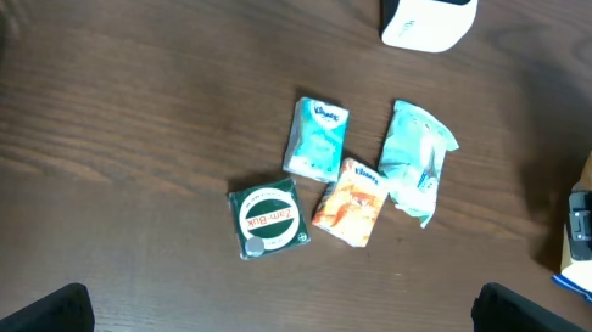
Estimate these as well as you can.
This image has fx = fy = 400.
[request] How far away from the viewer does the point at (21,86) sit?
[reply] about 35.0 cm
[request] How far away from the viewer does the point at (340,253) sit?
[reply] about 39.8 cm
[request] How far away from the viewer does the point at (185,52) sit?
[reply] about 39.7 cm
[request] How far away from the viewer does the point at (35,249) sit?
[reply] about 32.8 cm
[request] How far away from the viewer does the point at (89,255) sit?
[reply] about 33.8 cm
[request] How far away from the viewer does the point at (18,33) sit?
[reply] about 35.8 cm
